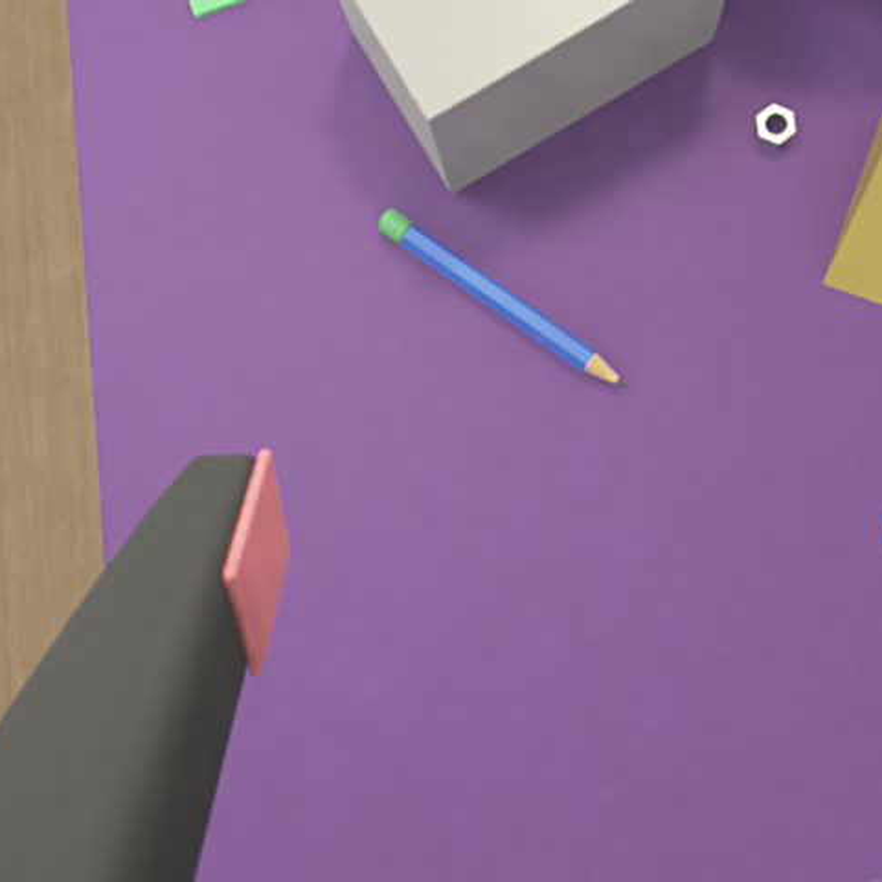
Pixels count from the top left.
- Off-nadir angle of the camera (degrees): 9
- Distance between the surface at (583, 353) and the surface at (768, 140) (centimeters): 10.4
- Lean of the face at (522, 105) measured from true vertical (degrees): 0
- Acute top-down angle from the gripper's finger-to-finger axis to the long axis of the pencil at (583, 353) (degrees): 37
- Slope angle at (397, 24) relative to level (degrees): 0
